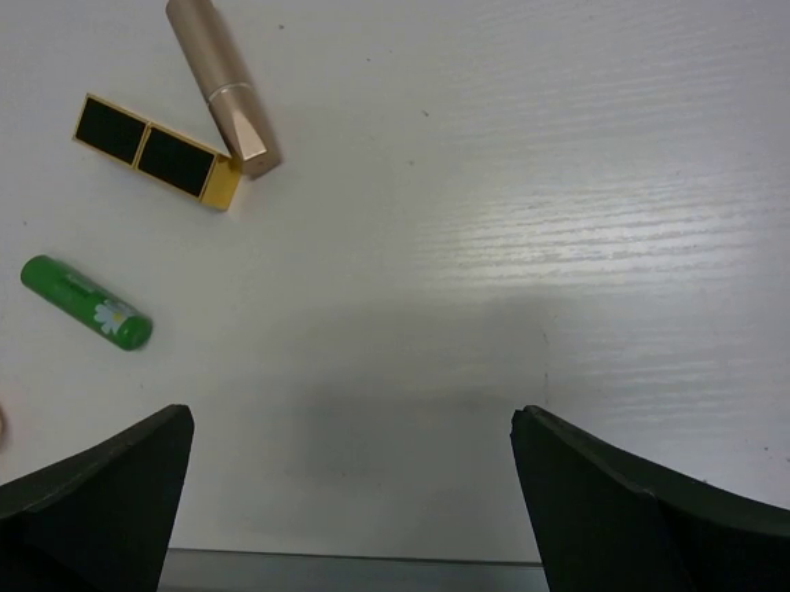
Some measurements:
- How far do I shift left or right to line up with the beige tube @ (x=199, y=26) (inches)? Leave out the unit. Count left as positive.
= 2.5
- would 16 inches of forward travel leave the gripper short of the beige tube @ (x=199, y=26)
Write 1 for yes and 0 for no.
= 0
